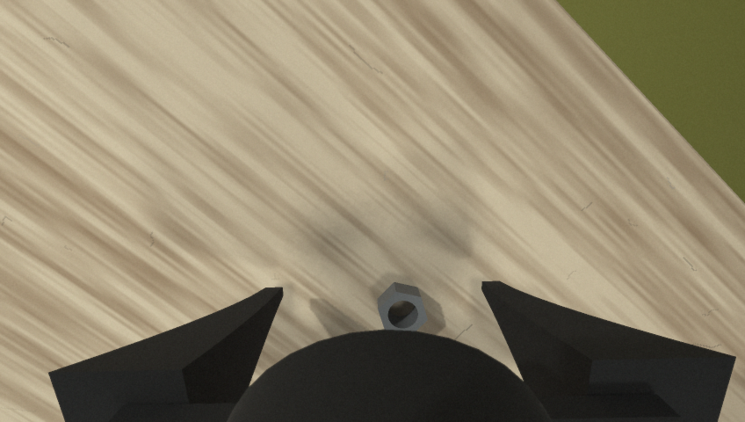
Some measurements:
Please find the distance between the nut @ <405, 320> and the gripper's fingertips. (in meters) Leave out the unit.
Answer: 0.026
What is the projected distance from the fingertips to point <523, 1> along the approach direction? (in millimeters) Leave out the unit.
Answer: 22
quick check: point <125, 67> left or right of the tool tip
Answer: left
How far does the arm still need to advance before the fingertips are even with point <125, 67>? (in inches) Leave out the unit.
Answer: 0.7
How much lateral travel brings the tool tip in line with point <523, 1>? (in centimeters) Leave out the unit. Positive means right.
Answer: 5.4
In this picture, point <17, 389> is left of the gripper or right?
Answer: left
